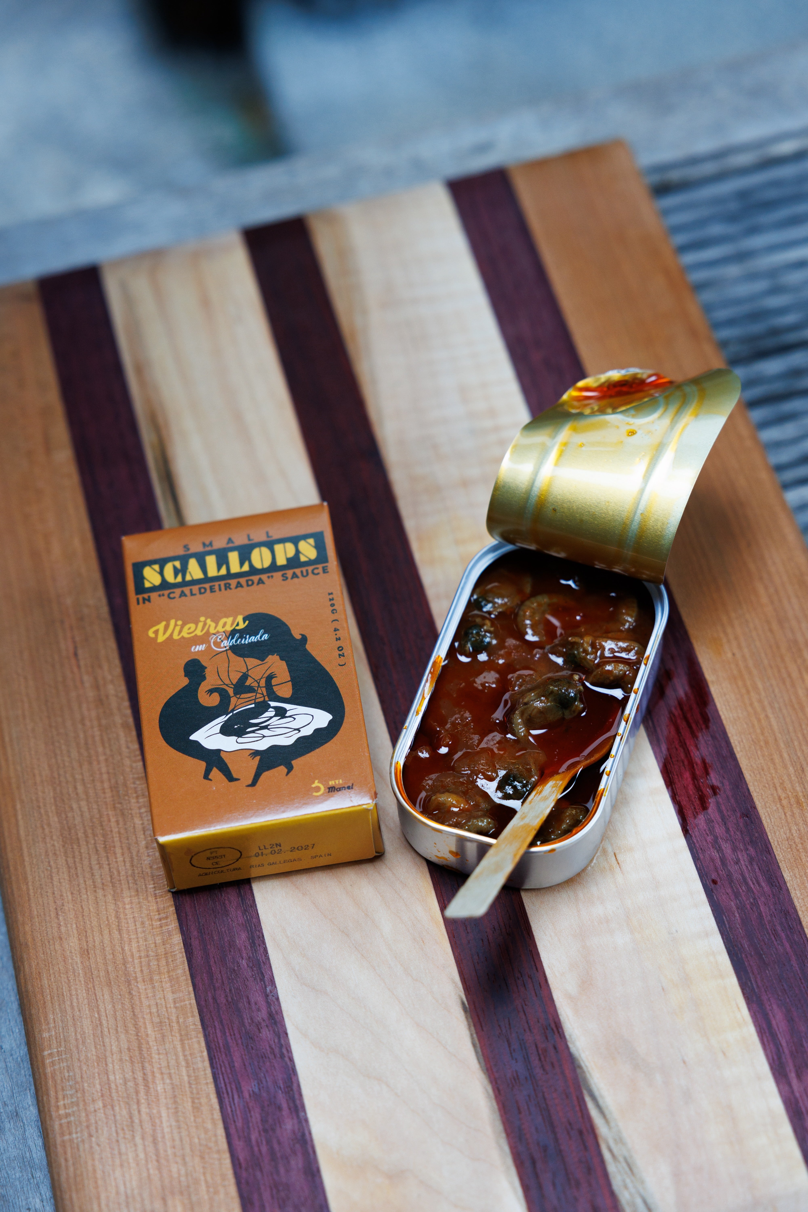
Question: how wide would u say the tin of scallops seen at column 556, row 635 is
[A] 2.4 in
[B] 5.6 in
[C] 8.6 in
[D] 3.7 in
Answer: [A] 2.4 in

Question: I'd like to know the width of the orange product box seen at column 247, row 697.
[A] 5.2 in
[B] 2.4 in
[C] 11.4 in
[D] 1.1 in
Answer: [B] 2.4 in

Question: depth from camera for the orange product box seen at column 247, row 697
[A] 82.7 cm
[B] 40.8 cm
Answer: [B] 40.8 cm

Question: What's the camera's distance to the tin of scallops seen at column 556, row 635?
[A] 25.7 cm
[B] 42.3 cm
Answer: [B] 42.3 cm

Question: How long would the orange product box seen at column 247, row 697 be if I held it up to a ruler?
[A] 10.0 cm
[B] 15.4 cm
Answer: [A] 10.0 cm

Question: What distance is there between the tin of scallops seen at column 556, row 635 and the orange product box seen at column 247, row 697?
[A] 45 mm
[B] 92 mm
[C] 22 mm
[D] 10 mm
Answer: [B] 92 mm

